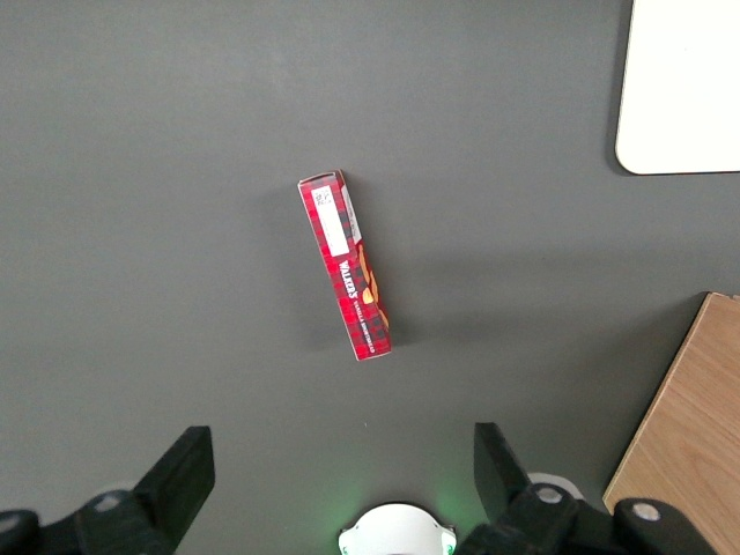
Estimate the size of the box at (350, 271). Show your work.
Real size ≈ 21.5 cm
Endpoints: (318, 175), (378, 355)
Size in the image = sqrt((378 - 318)^2 + (355 - 175)^2) = 190 px
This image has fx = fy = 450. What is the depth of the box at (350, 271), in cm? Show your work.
Distance from the camera = focal length * real size / size in the image = 450 * 21.5 / 190 = 50.9 cm
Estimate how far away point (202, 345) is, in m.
0.631
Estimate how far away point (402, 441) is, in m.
0.671
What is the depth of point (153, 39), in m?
0.511
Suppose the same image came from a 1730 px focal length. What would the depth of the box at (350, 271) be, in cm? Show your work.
Distance from the camera = focal length * real size / size in the image = 1730 * 21.5 / 190 = 195.8 cm
